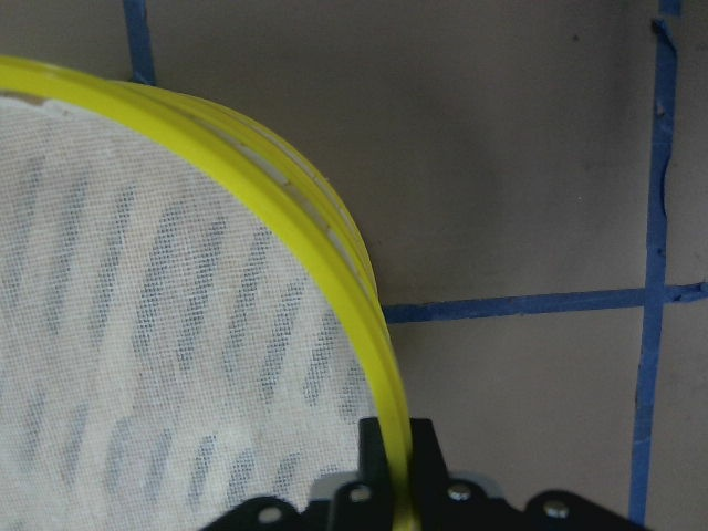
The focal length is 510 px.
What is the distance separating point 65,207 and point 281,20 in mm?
132

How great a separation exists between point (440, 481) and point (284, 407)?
64mm

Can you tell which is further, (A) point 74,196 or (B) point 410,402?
(B) point 410,402

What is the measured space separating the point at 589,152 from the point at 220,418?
203mm

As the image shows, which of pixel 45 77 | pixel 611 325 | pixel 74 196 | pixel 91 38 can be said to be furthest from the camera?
pixel 611 325

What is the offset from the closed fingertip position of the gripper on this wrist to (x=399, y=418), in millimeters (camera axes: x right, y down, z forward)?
(-1, -20, -33)

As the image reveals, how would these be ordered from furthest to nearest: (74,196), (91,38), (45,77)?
(91,38) → (74,196) → (45,77)

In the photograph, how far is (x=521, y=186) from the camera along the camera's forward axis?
250mm

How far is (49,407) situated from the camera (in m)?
0.170

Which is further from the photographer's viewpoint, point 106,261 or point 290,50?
point 290,50

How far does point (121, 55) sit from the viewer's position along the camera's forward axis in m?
0.234

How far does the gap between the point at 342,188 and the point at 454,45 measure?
0.271 feet

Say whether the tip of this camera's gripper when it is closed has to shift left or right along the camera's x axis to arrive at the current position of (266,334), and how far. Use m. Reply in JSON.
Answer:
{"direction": "left", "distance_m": 0.040}

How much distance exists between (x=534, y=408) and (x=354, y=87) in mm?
191

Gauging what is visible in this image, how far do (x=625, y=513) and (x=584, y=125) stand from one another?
0.220 metres

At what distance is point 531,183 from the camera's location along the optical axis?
0.250 meters

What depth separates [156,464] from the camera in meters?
0.174

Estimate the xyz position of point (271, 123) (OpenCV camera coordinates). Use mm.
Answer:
(-40, -67, 242)

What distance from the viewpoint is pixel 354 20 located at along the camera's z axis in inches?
9.13

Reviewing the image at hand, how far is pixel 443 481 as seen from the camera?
119 mm

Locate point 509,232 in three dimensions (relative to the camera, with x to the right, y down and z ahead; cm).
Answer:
(7.6, -1.6, 25.5)

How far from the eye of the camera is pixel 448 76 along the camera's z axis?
0.781ft

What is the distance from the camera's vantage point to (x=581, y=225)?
0.255 meters

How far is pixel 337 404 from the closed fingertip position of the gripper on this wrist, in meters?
0.022

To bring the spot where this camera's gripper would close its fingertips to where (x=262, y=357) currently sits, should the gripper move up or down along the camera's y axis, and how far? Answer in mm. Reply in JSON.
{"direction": "up", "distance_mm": 28}

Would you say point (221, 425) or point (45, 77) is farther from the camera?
point (221, 425)

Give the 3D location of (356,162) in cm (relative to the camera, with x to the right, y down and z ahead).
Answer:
(0.0, -5.0, 24.6)
